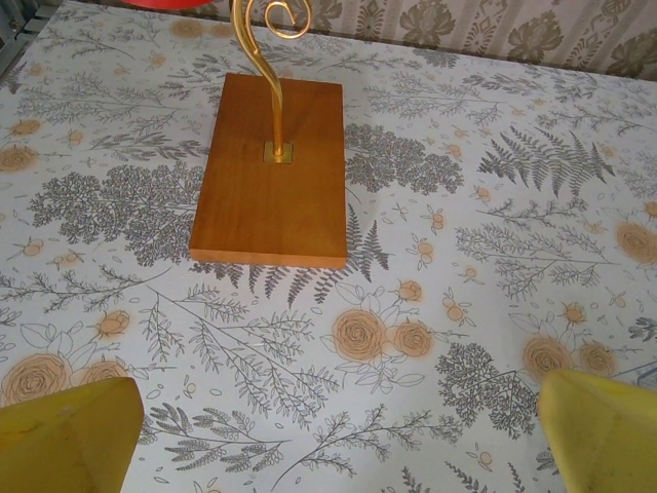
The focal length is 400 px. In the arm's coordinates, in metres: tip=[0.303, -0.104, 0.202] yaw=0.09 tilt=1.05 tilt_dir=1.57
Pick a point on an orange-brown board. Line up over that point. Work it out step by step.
Orange-brown board: at (272, 169)
Where the gripper would land: (294, 467)
Offset right in the picture ≈ -0.031 m
Offset up in the picture ≈ 0.227 m
Picture right, in the arm's axes = (cos(yaw), sin(yaw)) = (cos(0.09), sin(0.09)) = (0.996, 0.090)
Picture up, in the arm's axes = (-sin(yaw), cos(yaw)) = (-0.090, 0.996)
Move = offset right · picture right + offset up · picture up = -0.031 · (0.996, 0.090) + 0.227 · (-0.090, 0.996) = (-0.051, 0.223) m
New position = tip + move = (0.303, -0.104) + (-0.051, 0.223) = (0.252, 0.119) m
Distance to move = √((-0.051)² + 0.223²) = 0.229 m
Lined up before the move (within 0.02 m)? 0.229 ≥ 0.02, so no
